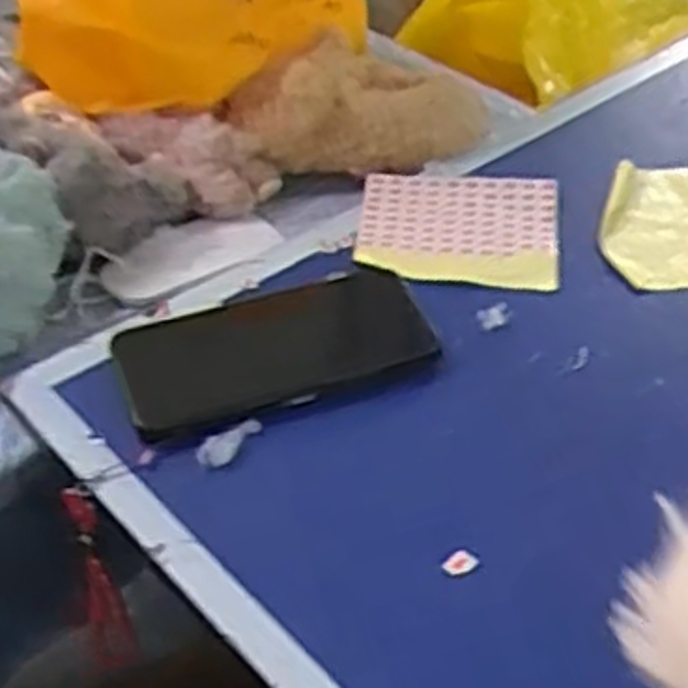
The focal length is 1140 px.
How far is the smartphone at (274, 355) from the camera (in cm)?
61.1
